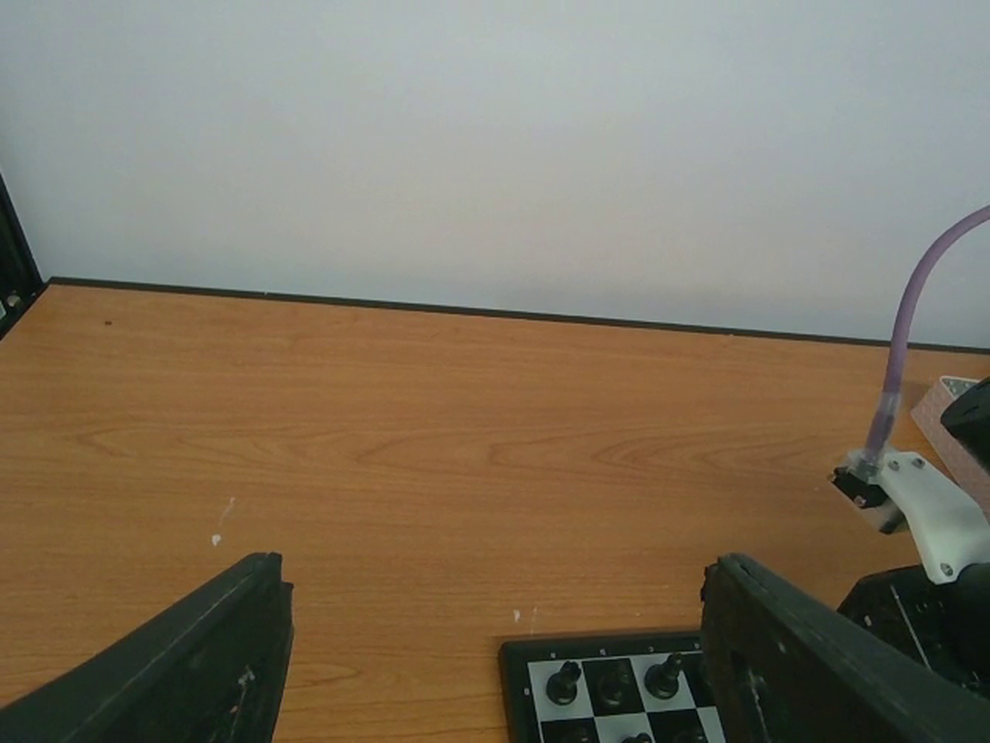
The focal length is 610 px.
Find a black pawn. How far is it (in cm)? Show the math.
Position in the image: (562, 684)
Opposite edges: (558, 703), (568, 661)
Size in the image = sqrt((568 - 558)^2 + (703 - 661)^2) = 43 px
Real size: about 2.3 cm
Distance from the camera = focal length * real size / size in the image = 610 * 2.3 / 43 = 32.6 cm
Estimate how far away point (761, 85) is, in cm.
56.1
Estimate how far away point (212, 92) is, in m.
0.521
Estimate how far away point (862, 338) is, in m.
0.785
